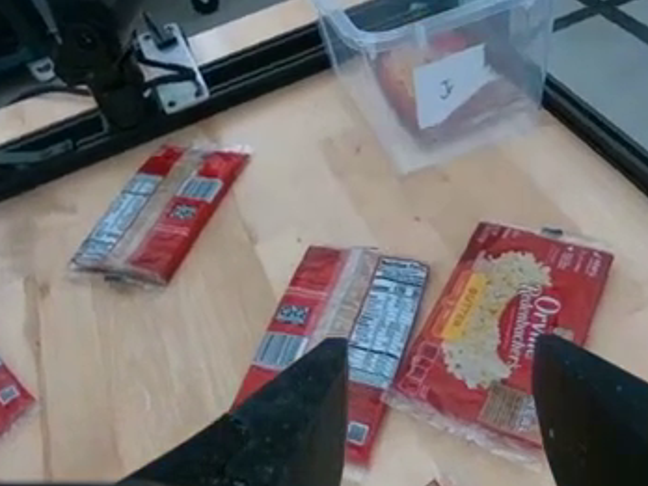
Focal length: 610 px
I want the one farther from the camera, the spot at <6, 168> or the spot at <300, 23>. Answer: The spot at <300, 23>
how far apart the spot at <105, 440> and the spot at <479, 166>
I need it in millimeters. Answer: 366 mm
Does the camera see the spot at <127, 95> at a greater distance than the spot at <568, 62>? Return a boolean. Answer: False
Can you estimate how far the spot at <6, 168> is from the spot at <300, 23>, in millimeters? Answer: 366 mm
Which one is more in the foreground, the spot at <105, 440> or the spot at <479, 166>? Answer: The spot at <105, 440>
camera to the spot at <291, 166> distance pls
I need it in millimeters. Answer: 582 mm
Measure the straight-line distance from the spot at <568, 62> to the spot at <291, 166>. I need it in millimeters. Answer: 1713 mm
